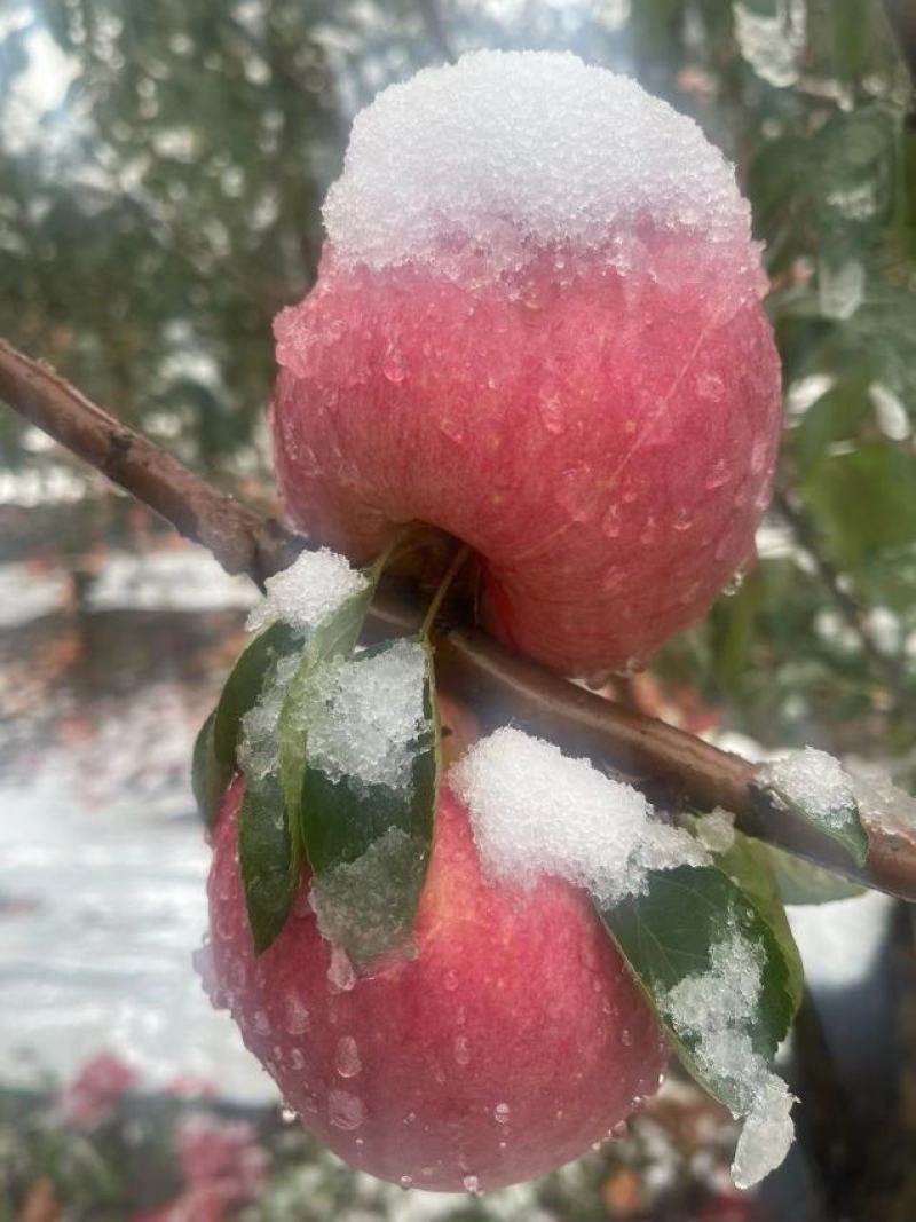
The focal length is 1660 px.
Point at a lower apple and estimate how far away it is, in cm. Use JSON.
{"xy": [442, 1022], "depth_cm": 26.5}
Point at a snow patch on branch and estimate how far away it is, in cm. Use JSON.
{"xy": [563, 819], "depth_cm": 27.3}
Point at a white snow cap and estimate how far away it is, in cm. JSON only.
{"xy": [522, 165], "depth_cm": 26.8}
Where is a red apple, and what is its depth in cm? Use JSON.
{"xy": [536, 354], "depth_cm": 26.3}
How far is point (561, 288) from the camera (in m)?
0.265
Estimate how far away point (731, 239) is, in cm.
27.8
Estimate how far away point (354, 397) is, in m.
0.270
